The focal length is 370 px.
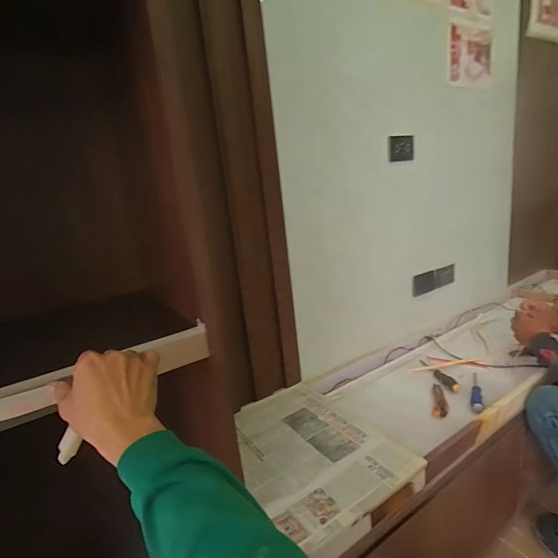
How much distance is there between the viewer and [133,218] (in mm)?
779

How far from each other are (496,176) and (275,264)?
42.16 inches

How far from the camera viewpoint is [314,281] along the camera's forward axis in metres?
1.03

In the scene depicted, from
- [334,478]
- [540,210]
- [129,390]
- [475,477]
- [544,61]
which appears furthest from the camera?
[540,210]

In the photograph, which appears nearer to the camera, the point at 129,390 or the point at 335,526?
the point at 129,390

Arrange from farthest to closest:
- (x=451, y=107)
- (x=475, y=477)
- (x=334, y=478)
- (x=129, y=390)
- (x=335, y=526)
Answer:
(x=451, y=107) > (x=475, y=477) > (x=334, y=478) > (x=335, y=526) > (x=129, y=390)

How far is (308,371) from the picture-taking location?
1.05m

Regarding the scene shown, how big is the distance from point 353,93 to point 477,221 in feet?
2.49

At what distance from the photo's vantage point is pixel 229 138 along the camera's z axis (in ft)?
2.75

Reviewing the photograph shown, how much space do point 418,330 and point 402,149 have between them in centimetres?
62.0

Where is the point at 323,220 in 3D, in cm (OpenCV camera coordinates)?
(12.6, -16.5, 102.6)

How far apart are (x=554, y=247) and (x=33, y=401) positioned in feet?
7.48

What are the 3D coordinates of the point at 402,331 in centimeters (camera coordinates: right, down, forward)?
(42.7, 18.2, 126.9)

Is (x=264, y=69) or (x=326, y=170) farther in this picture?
(x=326, y=170)

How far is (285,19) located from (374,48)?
1.001 feet

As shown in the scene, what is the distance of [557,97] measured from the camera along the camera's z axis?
1705 millimetres

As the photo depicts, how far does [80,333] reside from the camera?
76.8cm

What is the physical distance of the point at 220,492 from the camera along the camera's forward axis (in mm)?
260

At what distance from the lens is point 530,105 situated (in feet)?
5.40

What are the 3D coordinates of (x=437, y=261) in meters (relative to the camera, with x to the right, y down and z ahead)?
(0.573, -0.062, 1.329)

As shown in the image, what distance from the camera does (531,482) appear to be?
106.2 cm

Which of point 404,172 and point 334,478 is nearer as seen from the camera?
point 334,478

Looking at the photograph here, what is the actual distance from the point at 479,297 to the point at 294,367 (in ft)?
3.01
